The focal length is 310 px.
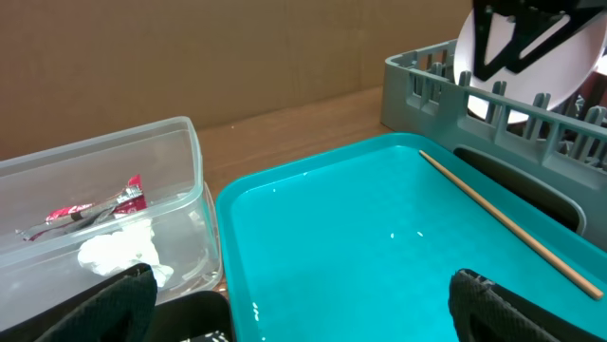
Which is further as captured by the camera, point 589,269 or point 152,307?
point 589,269

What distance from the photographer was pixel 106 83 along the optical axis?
1.668 ft

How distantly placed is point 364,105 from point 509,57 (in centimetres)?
33.6

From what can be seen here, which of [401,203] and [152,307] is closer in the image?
[152,307]

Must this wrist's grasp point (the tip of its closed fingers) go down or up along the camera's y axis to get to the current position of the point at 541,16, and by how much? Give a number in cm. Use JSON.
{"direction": "up", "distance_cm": 15.0}

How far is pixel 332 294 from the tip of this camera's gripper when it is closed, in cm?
19.0

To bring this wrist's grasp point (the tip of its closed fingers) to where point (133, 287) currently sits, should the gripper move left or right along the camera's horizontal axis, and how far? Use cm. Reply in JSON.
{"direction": "left", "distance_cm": 4.5}

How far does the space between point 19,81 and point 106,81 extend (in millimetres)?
118

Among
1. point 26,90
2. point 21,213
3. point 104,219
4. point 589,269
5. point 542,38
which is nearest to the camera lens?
point 589,269

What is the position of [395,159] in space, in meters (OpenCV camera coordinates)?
(0.124, -0.017, 0.424)

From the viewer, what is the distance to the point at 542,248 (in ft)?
0.89

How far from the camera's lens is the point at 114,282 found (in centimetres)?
7.7

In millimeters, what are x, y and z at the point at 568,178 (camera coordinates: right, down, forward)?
(244, 6, 281)

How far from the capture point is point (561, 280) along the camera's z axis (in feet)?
0.82

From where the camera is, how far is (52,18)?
446mm

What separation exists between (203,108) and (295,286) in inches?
16.25

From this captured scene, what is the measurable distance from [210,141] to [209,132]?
38 mm

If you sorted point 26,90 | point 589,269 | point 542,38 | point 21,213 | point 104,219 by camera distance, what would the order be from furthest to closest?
point 26,90 → point 21,213 → point 104,219 → point 542,38 → point 589,269

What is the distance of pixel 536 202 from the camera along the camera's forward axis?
1.033 ft

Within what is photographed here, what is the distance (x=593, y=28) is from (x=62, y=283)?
544mm

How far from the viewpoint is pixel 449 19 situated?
0.63 metres

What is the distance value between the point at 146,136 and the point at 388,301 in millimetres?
321

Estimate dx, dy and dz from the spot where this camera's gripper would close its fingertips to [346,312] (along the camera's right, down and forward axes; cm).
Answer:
(3.6, 8.2, 15.9)

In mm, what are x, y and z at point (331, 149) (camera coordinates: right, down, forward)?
(41, -34, 475)

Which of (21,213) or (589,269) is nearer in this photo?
(589,269)

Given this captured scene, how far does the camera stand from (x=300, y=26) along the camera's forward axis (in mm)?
553

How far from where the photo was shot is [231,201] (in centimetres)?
38.6
